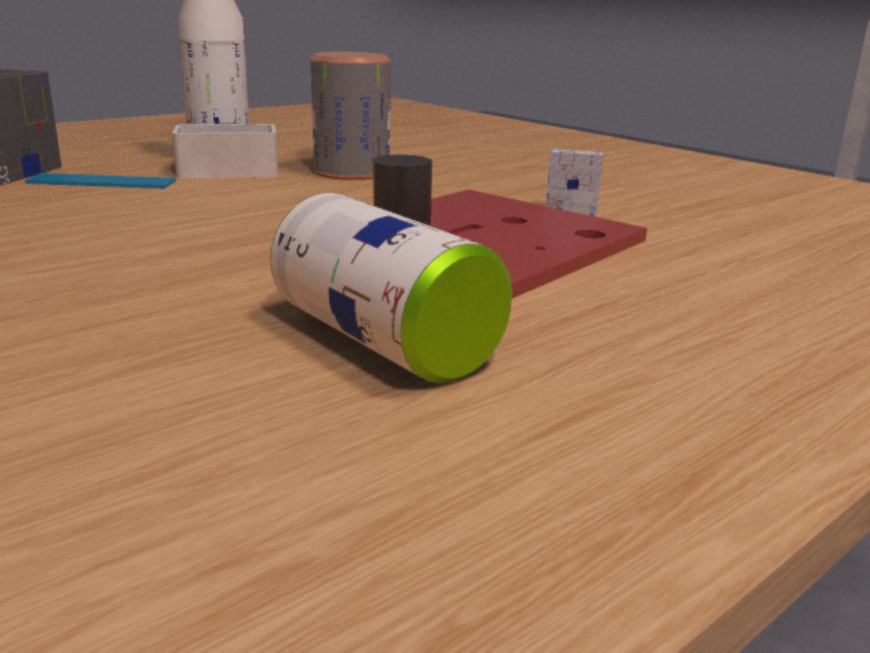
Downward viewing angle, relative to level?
23°
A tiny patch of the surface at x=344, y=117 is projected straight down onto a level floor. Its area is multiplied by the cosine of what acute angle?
90°
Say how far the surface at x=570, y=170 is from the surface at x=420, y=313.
34 centimetres
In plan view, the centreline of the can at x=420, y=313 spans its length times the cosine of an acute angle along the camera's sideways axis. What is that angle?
50°
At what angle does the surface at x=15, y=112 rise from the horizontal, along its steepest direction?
90°
